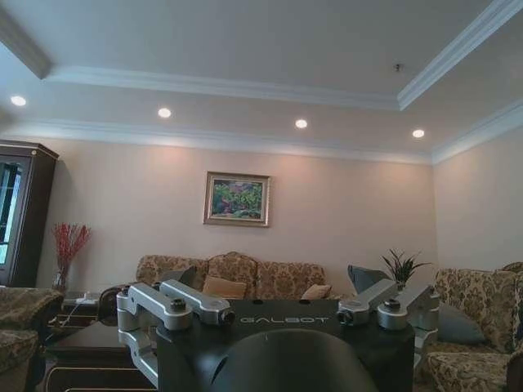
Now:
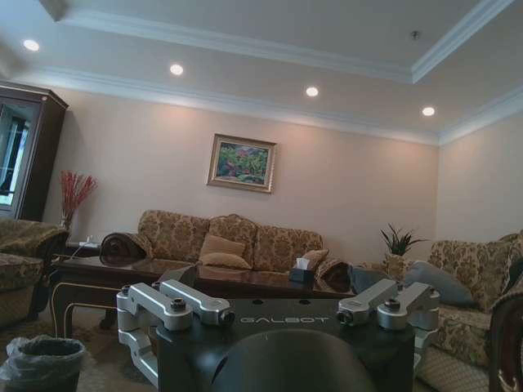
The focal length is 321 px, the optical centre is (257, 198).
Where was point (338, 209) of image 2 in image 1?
[338, 237]
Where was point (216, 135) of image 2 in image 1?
[208, 173]
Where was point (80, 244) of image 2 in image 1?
[77, 302]
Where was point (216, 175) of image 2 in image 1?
[212, 214]
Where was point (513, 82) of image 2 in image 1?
[499, 104]
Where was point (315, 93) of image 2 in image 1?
[305, 125]
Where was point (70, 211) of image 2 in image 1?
[66, 263]
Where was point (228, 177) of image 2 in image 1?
[224, 214]
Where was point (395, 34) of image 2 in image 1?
[378, 68]
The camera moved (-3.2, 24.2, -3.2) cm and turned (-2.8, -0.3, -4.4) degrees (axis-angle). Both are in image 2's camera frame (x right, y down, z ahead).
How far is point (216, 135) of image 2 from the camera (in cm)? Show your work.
In image 1: (208, 173)
Lens distortion: small
With the camera's turn undone = (208, 173) rotated by (2.8, 0.3, 4.4) degrees = (212, 154)
Disparity in y = 154 - 135 = 19 px
Pixels from centre = 154 - 198 = -44 px
Depth = (focal length * move down - pixels from centre * move ahead) / disparity = (321 * 24.2 - (-44) * (-3.2)) / 19 = (7768.2 - 140.8) / 19 = 7627.4 / 19 = 401.4 cm
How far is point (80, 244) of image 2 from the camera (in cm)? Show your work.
In image 1: (77, 302)
Lens distortion: small
With the camera's turn undone = (77, 302) rotated by (2.8, 0.3, 4.4) degrees = (75, 271)
Disparity in y = 271 - 244 = 27 px
Pixels from centre = 271 - 198 = 73 px
Depth = (focal length * move down - pixels from centre * move ahead) / disparity = (321 * 24.2 - 73 * (-3.2)) / 27 = (7768.2 - (-233.6)) / 27 = 8001.8 / 27 = 296.4 cm
